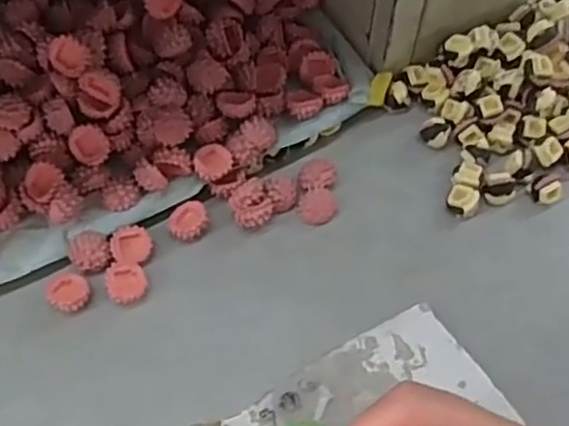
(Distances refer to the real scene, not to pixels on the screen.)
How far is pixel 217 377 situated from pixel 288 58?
17.8 cm

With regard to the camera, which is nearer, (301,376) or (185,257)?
(301,376)

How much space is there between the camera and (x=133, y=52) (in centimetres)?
36.0

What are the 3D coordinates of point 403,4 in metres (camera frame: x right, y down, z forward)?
(0.060, -0.105, 0.341)

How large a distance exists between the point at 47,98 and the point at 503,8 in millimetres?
260

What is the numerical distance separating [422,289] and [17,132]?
209mm

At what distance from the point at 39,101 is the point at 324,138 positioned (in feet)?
0.489

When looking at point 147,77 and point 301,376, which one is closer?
point 301,376

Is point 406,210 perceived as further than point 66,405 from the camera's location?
Yes

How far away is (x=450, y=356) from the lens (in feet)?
1.004

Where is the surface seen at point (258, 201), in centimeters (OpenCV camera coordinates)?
(-1.3, -0.6, 34.2)

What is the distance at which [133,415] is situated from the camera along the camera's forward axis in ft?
0.986

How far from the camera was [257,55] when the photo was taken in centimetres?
38.1

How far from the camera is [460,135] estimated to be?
0.368 metres

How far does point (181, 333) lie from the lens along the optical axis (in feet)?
1.042

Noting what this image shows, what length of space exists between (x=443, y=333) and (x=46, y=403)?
183 millimetres

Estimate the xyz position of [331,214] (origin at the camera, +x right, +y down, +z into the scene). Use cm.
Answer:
(2.5, 0.1, 34.9)

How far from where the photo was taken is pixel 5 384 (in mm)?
308

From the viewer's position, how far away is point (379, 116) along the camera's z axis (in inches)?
15.17

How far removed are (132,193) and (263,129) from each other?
0.073 metres

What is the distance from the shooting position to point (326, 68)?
37.5cm
